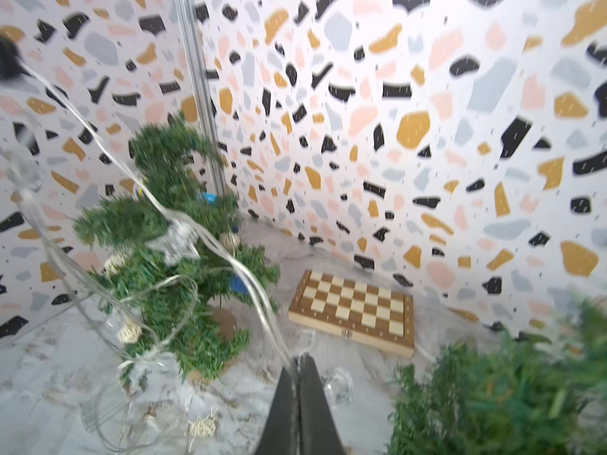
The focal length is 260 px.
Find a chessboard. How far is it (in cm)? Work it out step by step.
Position in the image: (361, 311)
Opposite edges: (295, 293), (413, 327)
Size in pixels = sqrt((413 - 295)^2 + (327 - 293)^2) = 123 px
True size ≈ 23.9 cm
Distance = focal length * true size / size in pixels = 260 * 23.9 / 123 = 50.5 cm
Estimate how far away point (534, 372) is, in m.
0.149
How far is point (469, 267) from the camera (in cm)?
51.6
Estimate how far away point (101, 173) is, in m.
0.610
